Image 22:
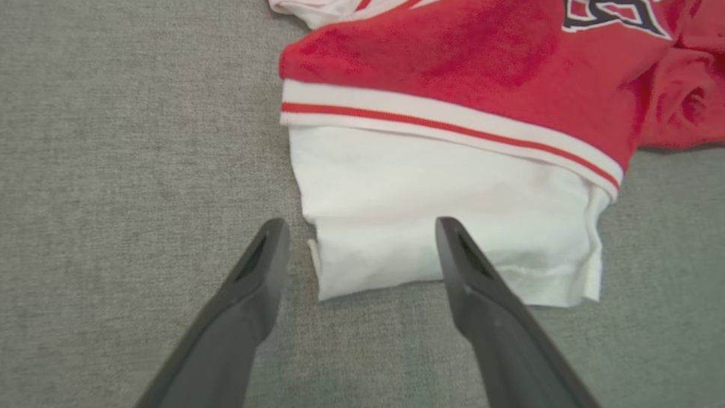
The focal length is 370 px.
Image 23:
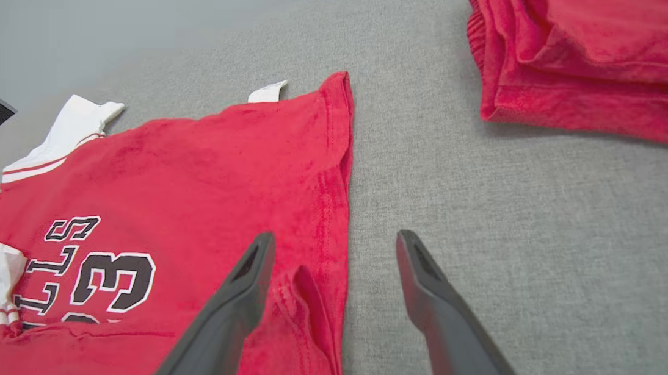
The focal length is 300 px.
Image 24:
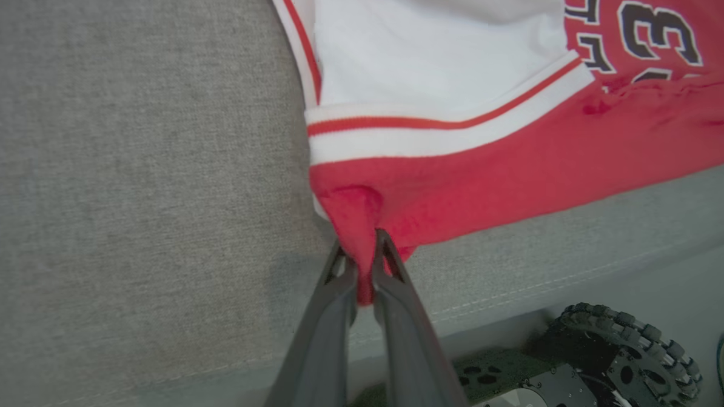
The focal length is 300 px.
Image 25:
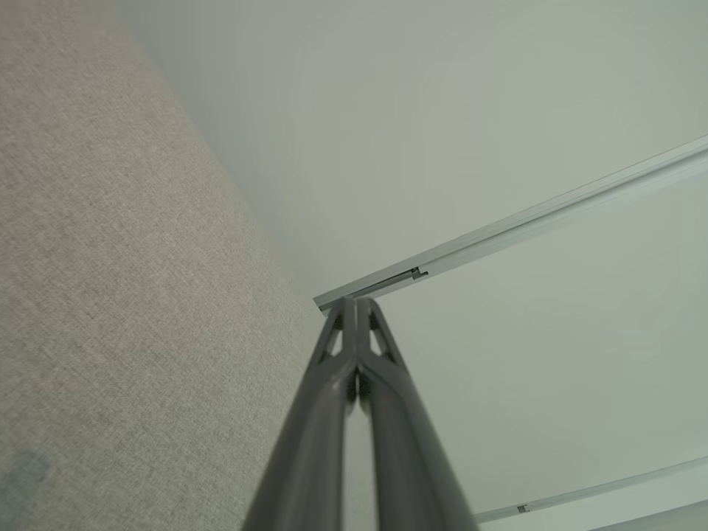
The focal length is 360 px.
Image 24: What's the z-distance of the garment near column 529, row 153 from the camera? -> The depth is 154 millimeters.
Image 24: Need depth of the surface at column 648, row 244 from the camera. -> Close to 198 millimeters.
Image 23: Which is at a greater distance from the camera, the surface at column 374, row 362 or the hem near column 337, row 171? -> The hem near column 337, row 171, it's more distant.
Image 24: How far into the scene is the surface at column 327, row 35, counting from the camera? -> It's 125 millimeters away.
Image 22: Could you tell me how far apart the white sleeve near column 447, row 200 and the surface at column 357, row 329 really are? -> Around 61 millimeters.
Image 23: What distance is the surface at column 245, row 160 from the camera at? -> Looks like 216 millimeters.
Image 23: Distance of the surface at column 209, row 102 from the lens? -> About 280 millimeters from the camera.
